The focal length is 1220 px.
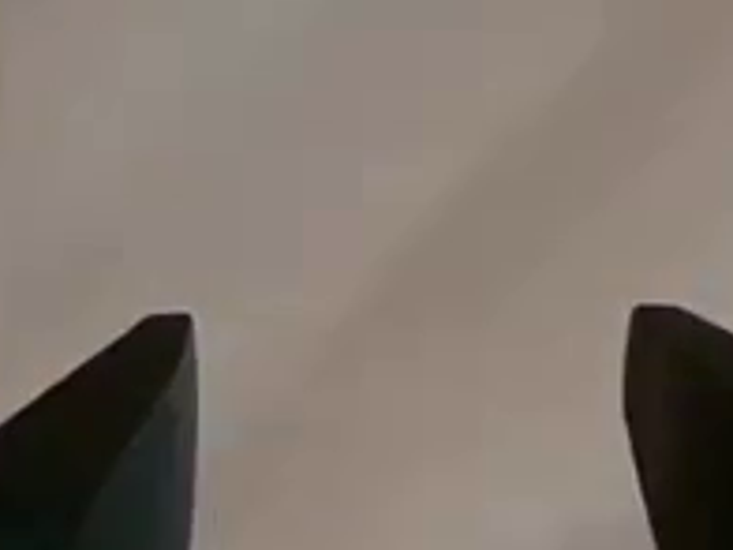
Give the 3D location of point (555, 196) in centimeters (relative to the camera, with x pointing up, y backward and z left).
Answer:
(1.8, -26.9, -4.1)

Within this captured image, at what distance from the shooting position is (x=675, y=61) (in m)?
0.27

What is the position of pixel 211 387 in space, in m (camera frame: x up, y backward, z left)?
(-0.023, -0.258, 0.033)

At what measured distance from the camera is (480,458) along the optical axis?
293 millimetres

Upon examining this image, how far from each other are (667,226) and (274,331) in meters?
0.10

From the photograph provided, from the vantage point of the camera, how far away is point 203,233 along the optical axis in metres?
0.24

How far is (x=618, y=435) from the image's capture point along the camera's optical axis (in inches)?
12.05

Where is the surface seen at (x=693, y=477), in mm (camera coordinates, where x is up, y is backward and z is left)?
(-15, -98, -25)

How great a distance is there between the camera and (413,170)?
254 mm

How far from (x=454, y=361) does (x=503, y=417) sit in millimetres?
22

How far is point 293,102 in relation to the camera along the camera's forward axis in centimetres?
23.8

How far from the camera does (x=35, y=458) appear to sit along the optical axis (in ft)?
0.25

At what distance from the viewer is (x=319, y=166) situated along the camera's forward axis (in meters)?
0.24

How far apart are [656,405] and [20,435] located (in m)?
0.06

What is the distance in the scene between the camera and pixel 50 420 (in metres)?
0.08

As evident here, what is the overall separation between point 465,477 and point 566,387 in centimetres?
3.2
